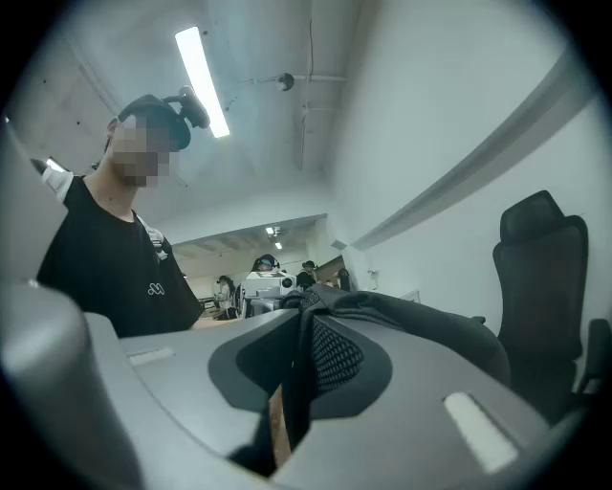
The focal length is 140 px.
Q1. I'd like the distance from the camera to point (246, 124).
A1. It's 1.66 metres away.

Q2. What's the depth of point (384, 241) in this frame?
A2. Roughly 1.65 metres.

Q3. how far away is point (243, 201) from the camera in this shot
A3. The depth is 2.59 metres.

